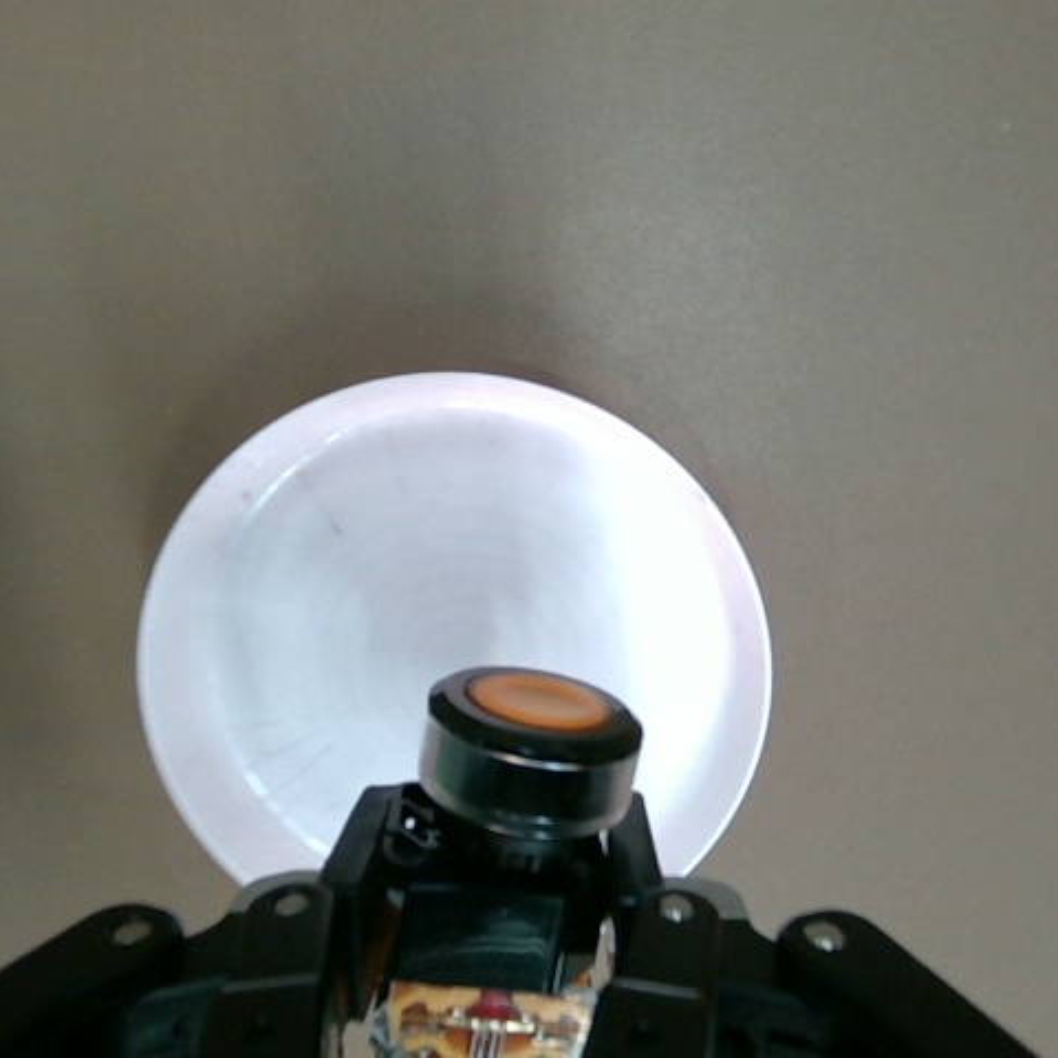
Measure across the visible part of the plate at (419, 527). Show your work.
Real span ≈ 17.9 cm
Edges: (138, 630), (764, 620)
Apparent span = √((764 - 138)² + (630 - 620)²) = 626 px
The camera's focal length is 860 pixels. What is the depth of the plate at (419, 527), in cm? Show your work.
Depth = focal length · real span / apparent span = 860 · 17.9 / 626 = 24.6 cm
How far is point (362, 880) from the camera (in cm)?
12.9
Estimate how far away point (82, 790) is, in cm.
26.7
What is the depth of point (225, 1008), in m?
0.091
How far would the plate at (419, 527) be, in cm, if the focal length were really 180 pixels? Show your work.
Depth = focal length · real span / apparent span = 180 · 17.9 / 626 = 5.1 cm
